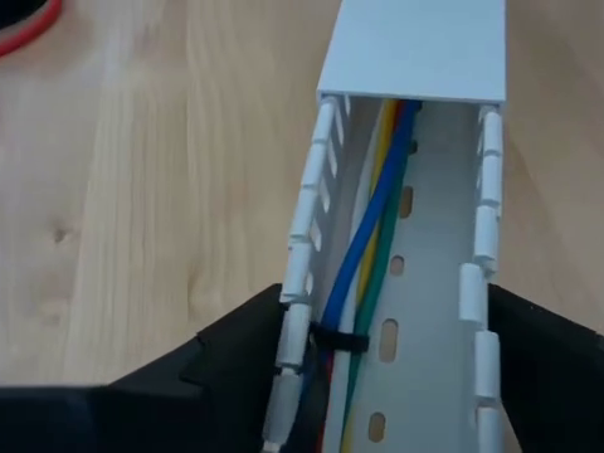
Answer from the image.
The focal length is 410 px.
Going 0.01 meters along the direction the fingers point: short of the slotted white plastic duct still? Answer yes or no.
yes
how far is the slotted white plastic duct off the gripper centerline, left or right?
right: 0.008 meters
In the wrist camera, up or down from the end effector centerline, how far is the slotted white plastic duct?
up: 0.064 meters
